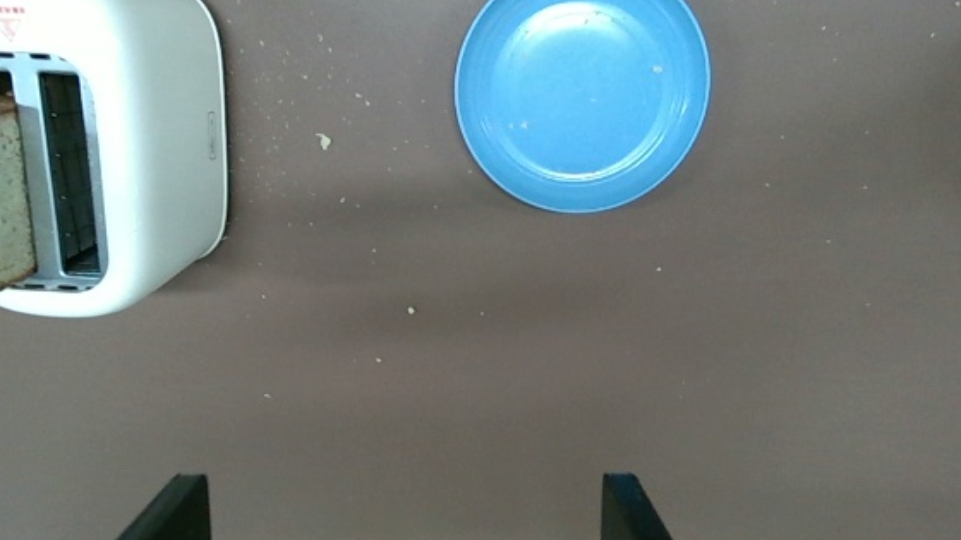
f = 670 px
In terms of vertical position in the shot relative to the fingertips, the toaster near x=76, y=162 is further up.
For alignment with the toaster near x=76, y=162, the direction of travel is left.
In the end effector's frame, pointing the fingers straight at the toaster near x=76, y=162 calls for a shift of 0.236 m to the left and 0.088 m up.
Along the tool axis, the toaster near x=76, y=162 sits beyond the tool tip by 0.279 m.
